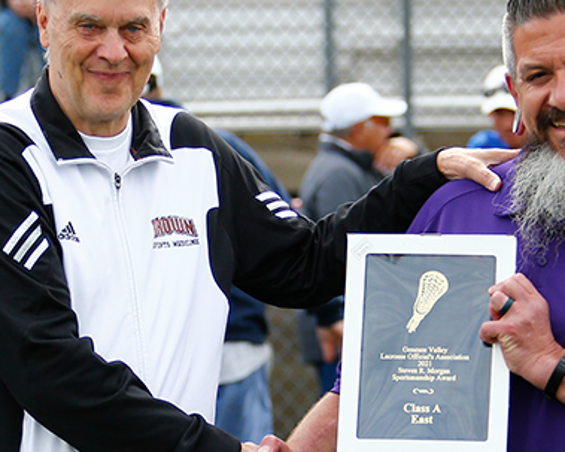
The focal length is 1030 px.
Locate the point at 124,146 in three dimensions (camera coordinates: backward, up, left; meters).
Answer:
(-2.42, 0.18, 0.37)

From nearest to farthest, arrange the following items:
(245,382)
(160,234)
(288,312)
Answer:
(160,234), (245,382), (288,312)

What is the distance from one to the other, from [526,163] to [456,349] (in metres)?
0.45

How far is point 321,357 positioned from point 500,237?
329cm

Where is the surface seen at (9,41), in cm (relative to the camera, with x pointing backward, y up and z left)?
(-731, 128, 189)

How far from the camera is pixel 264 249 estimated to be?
2674 mm

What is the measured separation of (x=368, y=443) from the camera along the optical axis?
2.12 meters

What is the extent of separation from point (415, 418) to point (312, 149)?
19.5ft

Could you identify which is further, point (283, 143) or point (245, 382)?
point (283, 143)

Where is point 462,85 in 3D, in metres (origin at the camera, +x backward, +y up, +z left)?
(-7.95, 1.09, -1.40)

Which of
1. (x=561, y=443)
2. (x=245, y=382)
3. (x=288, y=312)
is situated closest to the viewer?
(x=561, y=443)

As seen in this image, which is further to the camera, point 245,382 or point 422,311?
point 245,382

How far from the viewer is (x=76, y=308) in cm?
228

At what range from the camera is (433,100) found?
7.47 meters

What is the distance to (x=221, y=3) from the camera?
8.26m

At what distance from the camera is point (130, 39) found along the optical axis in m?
2.38

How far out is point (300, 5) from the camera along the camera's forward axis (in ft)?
26.2

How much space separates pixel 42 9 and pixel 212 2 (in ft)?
19.7

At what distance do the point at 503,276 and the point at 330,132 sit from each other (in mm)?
3536

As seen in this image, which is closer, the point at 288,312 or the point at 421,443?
the point at 421,443

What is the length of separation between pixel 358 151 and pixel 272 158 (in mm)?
2496

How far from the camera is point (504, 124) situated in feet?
18.7

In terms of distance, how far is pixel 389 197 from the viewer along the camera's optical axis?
2643mm
